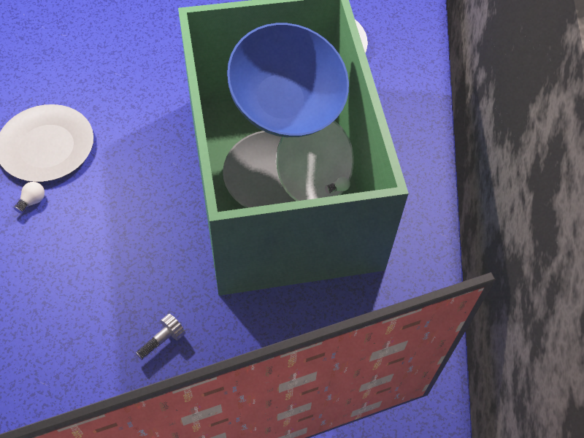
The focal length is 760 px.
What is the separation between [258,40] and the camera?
1.121 meters

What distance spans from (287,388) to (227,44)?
679 mm

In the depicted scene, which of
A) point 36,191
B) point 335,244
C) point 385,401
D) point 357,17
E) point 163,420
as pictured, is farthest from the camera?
point 357,17

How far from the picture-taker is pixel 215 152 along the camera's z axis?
1275 millimetres

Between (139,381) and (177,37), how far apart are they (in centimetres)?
66.2

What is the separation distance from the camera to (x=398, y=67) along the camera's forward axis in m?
1.390

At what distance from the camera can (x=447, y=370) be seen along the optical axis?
1.094 meters

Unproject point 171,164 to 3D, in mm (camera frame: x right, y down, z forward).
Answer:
(-202, -91, 1264)

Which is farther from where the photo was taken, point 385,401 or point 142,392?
point 385,401

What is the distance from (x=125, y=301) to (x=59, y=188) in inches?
9.37

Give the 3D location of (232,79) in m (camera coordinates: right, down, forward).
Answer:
(-0.086, -0.202, 1.097)

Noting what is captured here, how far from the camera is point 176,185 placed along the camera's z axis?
124.3cm

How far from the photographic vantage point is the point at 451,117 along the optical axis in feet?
4.375

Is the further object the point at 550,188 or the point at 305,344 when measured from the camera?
the point at 550,188

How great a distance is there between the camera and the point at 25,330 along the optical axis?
110.5cm

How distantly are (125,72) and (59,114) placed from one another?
14.6 centimetres

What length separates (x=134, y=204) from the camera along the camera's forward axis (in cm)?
122.2

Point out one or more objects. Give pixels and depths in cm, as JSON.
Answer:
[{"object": "bowl", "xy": [314, 162], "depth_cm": 120.1}]
